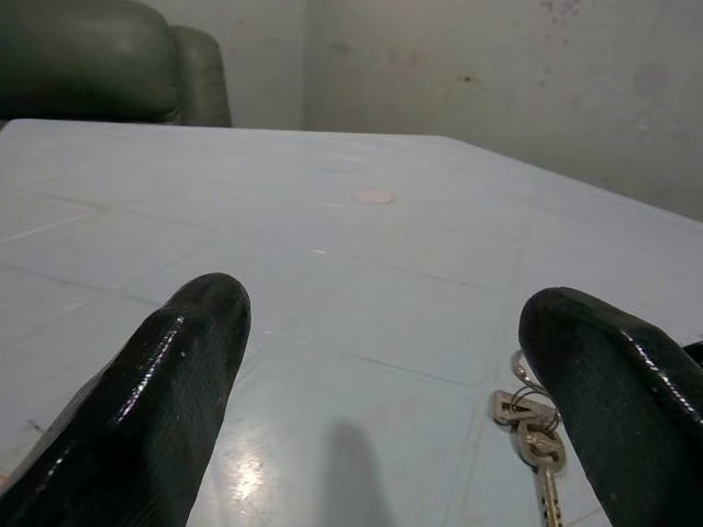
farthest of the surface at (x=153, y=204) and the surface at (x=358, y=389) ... the surface at (x=153, y=204)
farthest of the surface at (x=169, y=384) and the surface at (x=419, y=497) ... the surface at (x=419, y=497)
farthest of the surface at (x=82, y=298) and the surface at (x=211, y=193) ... the surface at (x=211, y=193)
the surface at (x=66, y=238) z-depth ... 306 mm
